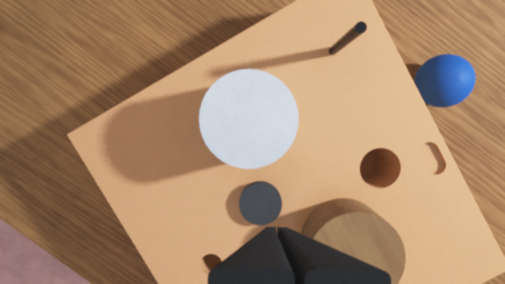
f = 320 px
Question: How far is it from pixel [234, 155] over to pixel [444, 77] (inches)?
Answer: 6.6 in

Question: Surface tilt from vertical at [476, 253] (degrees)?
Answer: 90 deg

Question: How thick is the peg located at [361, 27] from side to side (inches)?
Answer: 0.2 in

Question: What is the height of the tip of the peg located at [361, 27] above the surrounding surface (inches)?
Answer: 2.0 in

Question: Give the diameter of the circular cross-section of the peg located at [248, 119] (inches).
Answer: 1.9 in

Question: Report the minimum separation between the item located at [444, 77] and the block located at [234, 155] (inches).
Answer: 0.9 in

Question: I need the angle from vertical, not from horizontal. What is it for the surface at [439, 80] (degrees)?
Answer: 53 deg

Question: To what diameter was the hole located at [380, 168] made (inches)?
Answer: 1.0 in

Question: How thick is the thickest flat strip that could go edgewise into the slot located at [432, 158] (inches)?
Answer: 0.5 in

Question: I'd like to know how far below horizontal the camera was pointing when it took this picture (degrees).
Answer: 85 deg

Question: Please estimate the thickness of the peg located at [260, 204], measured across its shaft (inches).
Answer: 1.0 in

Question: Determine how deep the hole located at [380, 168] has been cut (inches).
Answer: 1.4 in

